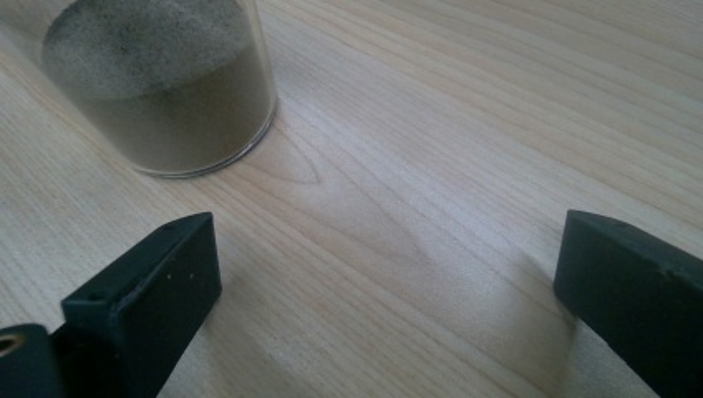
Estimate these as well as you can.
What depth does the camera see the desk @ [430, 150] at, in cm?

14.2

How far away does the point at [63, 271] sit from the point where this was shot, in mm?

121

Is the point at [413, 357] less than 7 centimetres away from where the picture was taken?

No.

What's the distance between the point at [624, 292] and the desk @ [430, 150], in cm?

8.4

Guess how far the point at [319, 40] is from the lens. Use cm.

17.3

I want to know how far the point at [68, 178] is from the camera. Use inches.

5.5

